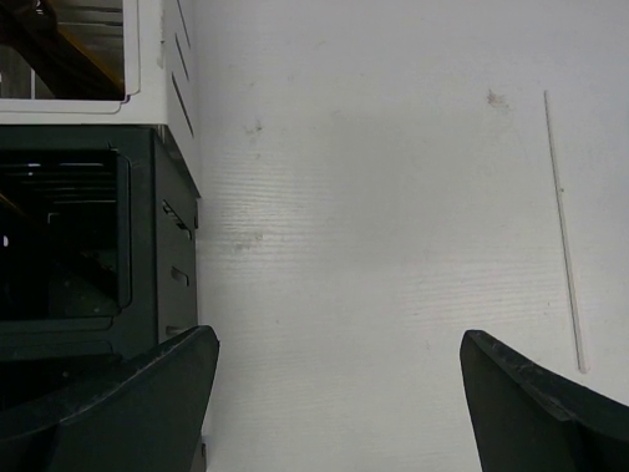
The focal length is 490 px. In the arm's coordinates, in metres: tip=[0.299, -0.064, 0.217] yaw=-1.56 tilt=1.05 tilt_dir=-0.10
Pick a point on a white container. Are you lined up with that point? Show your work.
White container: at (132, 20)
Where the gripper would land, going straight down: (295, 351)
Error right in the image ~ -0.086 m
Error up in the image ~ 0.148 m
Image right, in the arm's axes = (cos(yaw), sin(yaw)) = (cos(-1.56), sin(-1.56)) = (0.011, -1.000)
Image up, in the arm's axes = (-sin(yaw), cos(yaw)) = (1.000, 0.011)
Move = error right * image right + error up * image up = -0.086 * (0.011, -1.000) + 0.148 * (1.000, 0.011) = (0.147, 0.088) m
New position = tip + move = (0.299, -0.064) + (0.147, 0.088) = (0.446, 0.024) m
Length of the move = sqrt(0.147**2 + 0.088**2) = 0.171 m
Lined up (within 0.02 m)? 0.171 >= 0.02, so no
